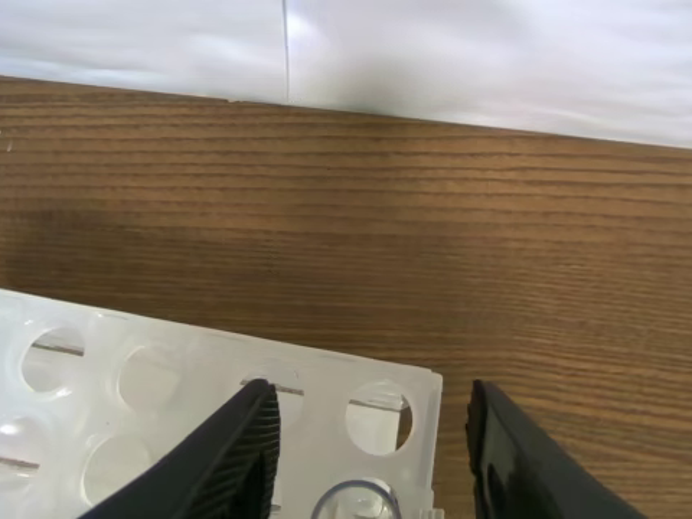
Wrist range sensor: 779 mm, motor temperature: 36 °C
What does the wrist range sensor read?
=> 779 mm
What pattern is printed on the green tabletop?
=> It isn't green; it's brown with wood grain.
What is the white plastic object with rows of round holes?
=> It is a rack for holding tubes.
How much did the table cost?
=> Can't tell from the photo.
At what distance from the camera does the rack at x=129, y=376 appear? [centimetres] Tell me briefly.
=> Estimated at 12.6 centimeters.
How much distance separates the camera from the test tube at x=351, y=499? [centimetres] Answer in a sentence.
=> It's roughly 11.6 centimeters from the lens.
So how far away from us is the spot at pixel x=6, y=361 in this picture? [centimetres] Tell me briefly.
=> Looks like 12.7 centimeters.
